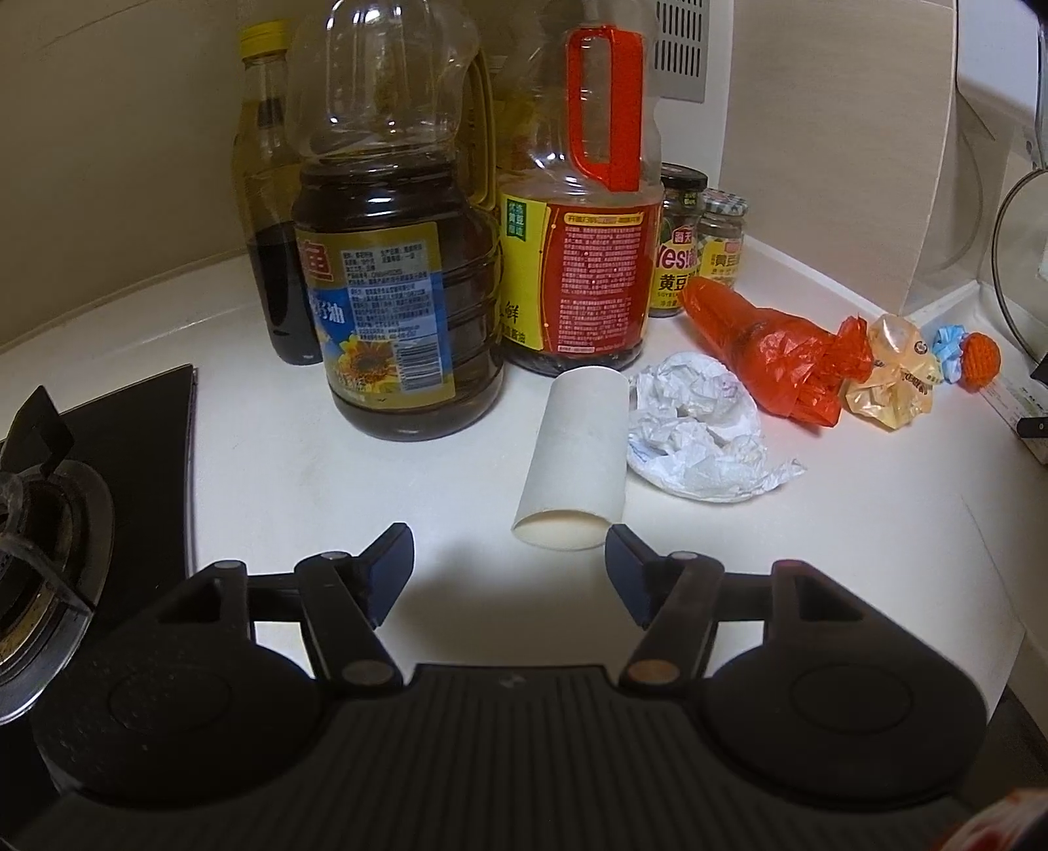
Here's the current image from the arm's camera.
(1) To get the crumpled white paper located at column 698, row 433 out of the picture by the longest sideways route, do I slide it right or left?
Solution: left
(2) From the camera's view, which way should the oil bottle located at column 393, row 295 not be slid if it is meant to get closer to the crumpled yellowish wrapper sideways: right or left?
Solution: left
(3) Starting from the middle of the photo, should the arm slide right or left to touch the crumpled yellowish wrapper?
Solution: right
